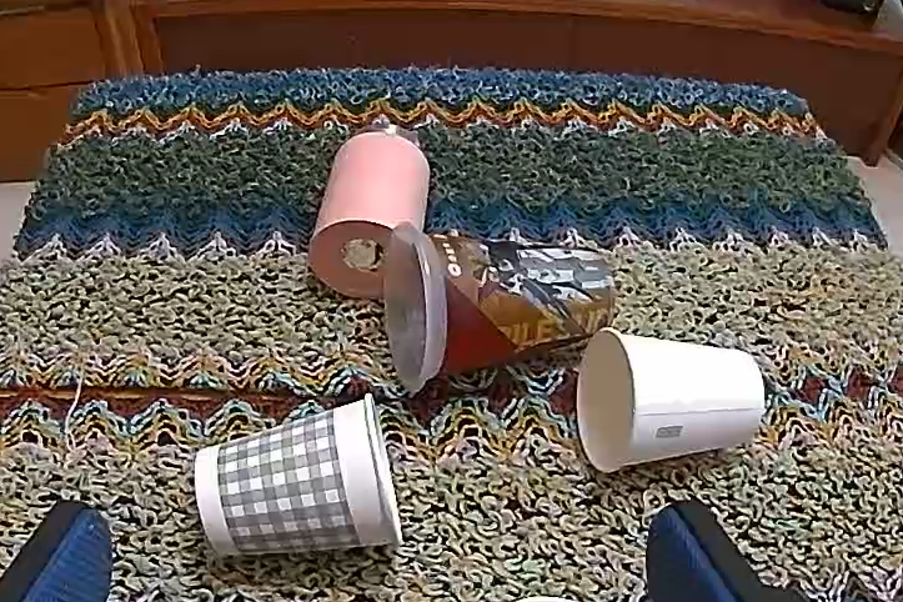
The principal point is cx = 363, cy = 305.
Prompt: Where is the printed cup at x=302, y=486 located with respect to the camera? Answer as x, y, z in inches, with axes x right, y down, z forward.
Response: (-1.1, 3.0, 12.5)

